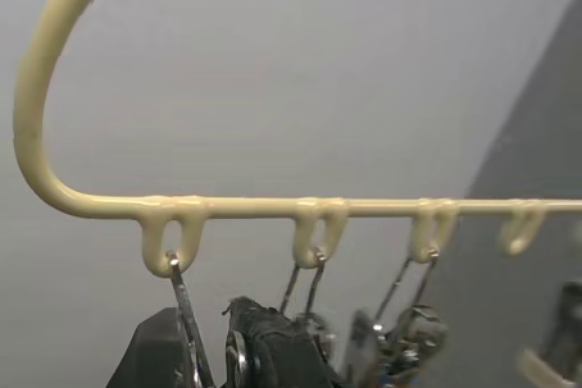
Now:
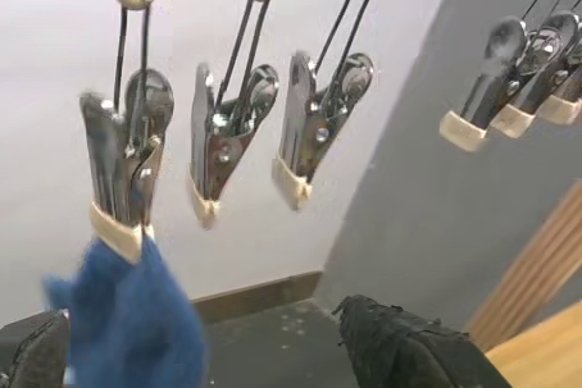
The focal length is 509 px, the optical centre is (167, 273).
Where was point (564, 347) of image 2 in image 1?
out of view
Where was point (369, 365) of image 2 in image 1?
on the gripper
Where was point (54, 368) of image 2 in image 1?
on the gripper
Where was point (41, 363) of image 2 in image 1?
on the gripper
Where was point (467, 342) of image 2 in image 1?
on the gripper
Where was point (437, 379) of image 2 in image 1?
on the gripper
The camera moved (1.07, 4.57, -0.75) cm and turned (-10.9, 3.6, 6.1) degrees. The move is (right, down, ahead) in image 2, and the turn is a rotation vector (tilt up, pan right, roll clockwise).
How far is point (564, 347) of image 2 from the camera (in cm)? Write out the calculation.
Match in image 1: out of view, so can't triangulate
Depth by eye ≈ 40.4 cm
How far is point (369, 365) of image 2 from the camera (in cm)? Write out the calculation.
Match in image 1: it moves with the camera, so can't triangulate
Depth by eye ≈ 8.8 cm
